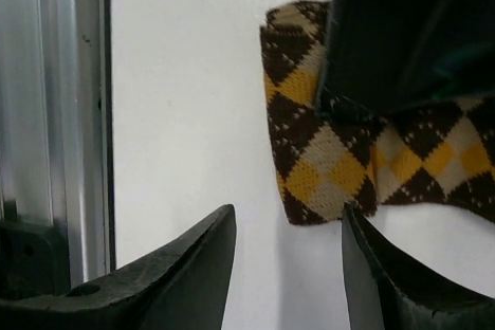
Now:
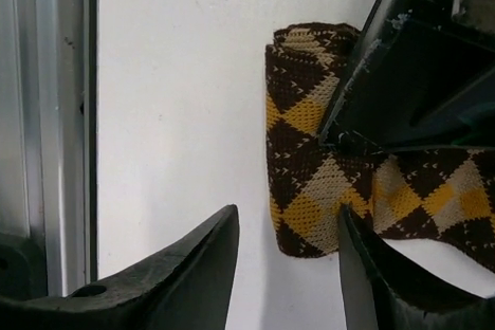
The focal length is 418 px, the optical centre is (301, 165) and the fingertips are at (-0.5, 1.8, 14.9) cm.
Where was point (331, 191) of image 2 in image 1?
[328, 155]
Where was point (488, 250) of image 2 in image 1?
[493, 204]
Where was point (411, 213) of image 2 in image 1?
[414, 175]
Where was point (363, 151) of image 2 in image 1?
[355, 117]
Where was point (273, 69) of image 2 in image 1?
[266, 46]
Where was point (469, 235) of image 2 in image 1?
[473, 193]
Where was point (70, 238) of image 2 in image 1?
[90, 225]
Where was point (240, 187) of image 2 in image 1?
[247, 165]
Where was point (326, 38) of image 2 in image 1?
[311, 11]
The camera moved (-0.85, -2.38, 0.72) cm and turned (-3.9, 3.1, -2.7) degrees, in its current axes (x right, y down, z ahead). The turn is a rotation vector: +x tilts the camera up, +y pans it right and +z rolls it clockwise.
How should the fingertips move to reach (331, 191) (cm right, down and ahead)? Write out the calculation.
Match in image 1: (328, 155)
Lens distortion: small
Without the rotation = (328, 155) rotated by (3.9, -3.1, 2.7) degrees = (307, 127)
Shift in y = 127 - 191 = -64 px
Pixels from centre = 127 - 165 = -38 px
Depth = (focal length * move down - pixels from centre * move ahead) / shift = (418 * (-2.38) - (-38) * 0.72) / (-64) = (-994.84 - (-27.36)) / (-64) = -967.48 / (-64) = 15.1 cm
Right of the camera = (x - centre x) * depth / focal length = (331 - 301) * 15.1 / 418 = 1.1 cm
Down from the camera = (y - centre y) * depth / focal length = (191 - 165) * 15.1 / 418 = 0.9 cm
From the fingertips = (right, down, depth) - fingertips = (1.1, 0.9, 15.1) - (-0.5, 1.8, 14.9) = (1.6, -0.9, 0.2) cm
Between the fingers? maybe
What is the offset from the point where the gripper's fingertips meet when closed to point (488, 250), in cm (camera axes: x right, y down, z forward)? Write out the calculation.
Match in image 1: (493, 204)
Lens distortion: small
Without the rotation = (493, 204) rotated by (3.9, -3.1, 2.7) degrees = (464, 183)
Shift in y = 183 - 250 = -67 px
Pixels from centre = 183 - 165 = 18 px
Depth = (focal length * move down - pixels from centre * move ahead) / shift = (418 * (-2.38) - 18 * 0.72) / (-67) = (-994.84 - 12.96) / (-67) = -1007.8 / (-67) = 15.0 cm
Right of the camera = (x - centre x) * depth / focal length = (488 - 301) * 15.0 / 418 = 6.7 cm
Down from the camera = (y - centre y) * depth / focal length = (250 - 165) * 15.0 / 418 = 3.1 cm
From the fingertips = (right, down, depth) - fingertips = (6.7, 3.1, 15.0) - (-0.5, 1.8, 14.9) = (7.2, 1.3, 0.1) cm
Between the fingers? no
